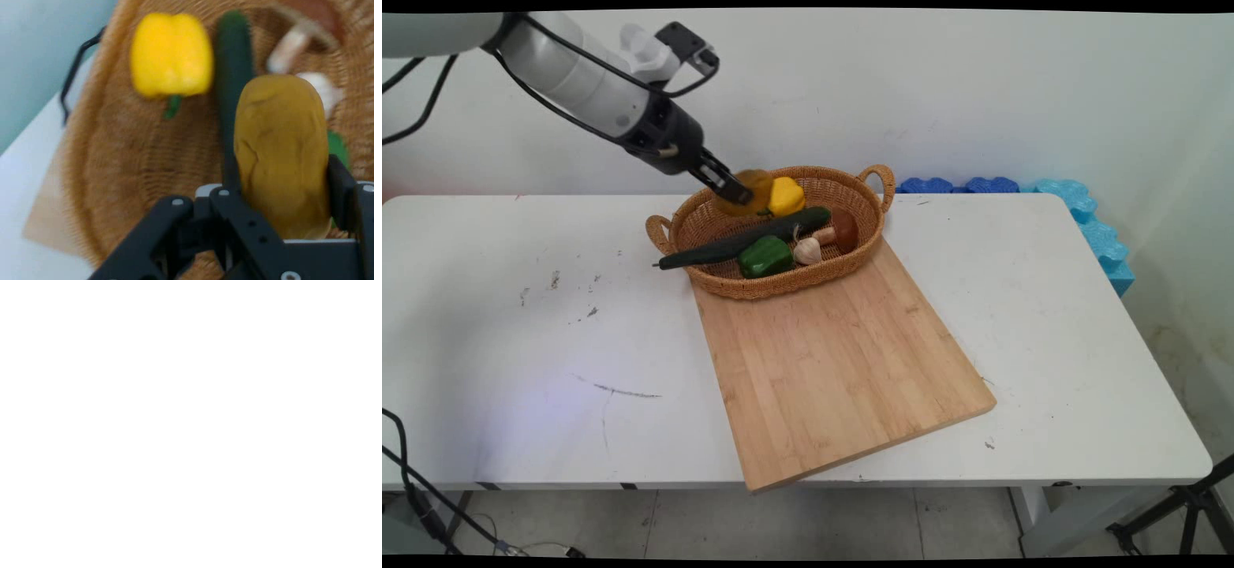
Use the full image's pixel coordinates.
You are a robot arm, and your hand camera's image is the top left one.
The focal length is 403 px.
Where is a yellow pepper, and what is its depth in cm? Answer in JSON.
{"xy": [171, 55], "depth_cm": 34.4}
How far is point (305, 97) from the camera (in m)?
0.178
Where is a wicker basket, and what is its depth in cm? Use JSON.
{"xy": [113, 164], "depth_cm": 37.2}
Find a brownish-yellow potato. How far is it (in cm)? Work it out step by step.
Location: (280, 151)
Edges: (236, 157), (327, 156)
Size in pixels = √((327 - 236)² + (157 - 156)²) = 91 px
Real size ≈ 4.0 cm
Distance = focal length × real size / size in pixels = 403 × 4.0 / 91 = 17.7 cm
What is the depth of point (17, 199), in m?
0.406
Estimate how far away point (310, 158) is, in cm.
17.0
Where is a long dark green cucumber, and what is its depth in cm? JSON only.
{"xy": [232, 52], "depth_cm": 37.3}
